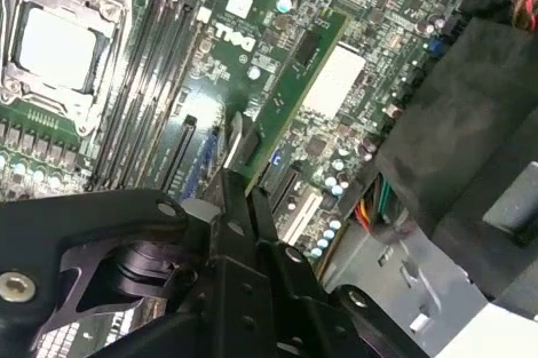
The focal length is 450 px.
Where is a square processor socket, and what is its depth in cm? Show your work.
Position in the image: (65, 31)
Edges: (3, 36), (118, 64)
Size in pixels = √((118 - 3)² + (64 - 36)²) = 118 px
Physical size ≈ 7.4 cm
Distance from the camera = focal length · physical size / size in pixels = 450 · 7.4 / 118 = 28.2 cm
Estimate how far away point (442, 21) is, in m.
0.26
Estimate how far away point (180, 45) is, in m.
0.28
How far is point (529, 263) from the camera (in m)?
0.18
